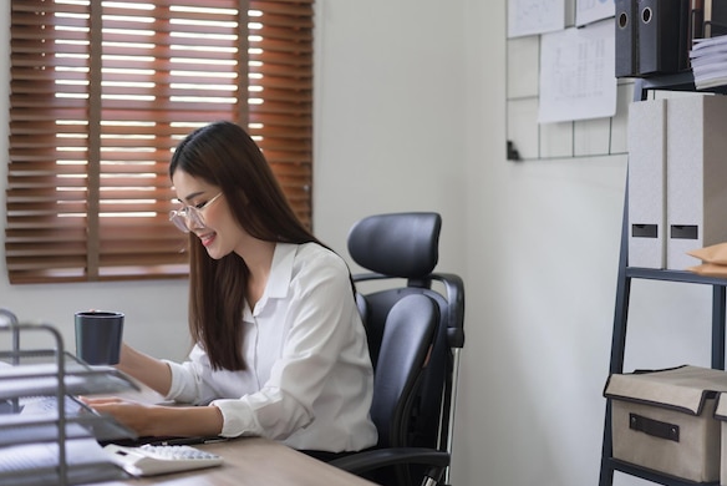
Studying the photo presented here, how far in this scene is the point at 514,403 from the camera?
3.24 meters

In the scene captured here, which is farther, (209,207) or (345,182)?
(345,182)

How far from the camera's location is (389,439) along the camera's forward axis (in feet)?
7.22

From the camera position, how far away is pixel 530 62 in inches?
125

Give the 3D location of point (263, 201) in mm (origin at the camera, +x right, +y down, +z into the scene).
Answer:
(-222, -92, 2253)

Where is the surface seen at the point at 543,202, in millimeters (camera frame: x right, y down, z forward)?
(552, -124, 3121)

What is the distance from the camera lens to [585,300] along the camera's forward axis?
116 inches

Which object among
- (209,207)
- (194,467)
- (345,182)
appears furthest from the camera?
(345,182)

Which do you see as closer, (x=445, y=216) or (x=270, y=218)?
(x=270, y=218)

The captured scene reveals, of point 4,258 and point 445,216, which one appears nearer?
point 4,258

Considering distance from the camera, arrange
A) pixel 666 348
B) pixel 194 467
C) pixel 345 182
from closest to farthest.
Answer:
pixel 194 467 → pixel 666 348 → pixel 345 182

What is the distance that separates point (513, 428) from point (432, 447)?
3.41ft

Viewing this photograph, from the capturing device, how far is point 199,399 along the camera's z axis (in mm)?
2382

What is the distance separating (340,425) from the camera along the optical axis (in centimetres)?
218

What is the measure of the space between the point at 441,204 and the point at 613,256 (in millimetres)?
762

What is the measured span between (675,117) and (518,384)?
1.30m

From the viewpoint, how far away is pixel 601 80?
2865 mm

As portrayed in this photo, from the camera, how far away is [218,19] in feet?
10.2

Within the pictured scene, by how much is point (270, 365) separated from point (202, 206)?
0.38 m

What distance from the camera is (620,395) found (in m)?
2.23

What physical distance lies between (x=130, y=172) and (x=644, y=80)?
1.49 m

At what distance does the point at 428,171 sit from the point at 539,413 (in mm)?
882

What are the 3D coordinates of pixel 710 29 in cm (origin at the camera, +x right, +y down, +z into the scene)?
(71, -43, 207)
